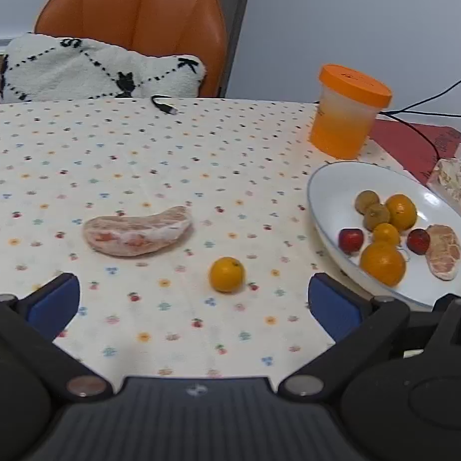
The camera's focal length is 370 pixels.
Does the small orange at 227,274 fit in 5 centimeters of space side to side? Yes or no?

Yes.

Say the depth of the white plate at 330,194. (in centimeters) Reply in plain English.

Seen from the camera, the white plate at 330,194 lies at a depth of 34.9 centimeters.

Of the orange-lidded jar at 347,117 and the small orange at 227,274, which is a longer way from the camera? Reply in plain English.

Between the orange-lidded jar at 347,117 and the small orange at 227,274, the object deeper in the scene is the orange-lidded jar.

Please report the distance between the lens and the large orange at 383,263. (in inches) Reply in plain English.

Relative to the camera, the large orange at 383,263 sits at a depth of 10.1 inches.

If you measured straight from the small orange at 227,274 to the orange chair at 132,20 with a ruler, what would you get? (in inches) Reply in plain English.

The distance of the small orange at 227,274 from the orange chair at 132,20 is about 31.6 inches.

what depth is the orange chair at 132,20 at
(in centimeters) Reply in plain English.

The depth of the orange chair at 132,20 is 86.3 centimeters.

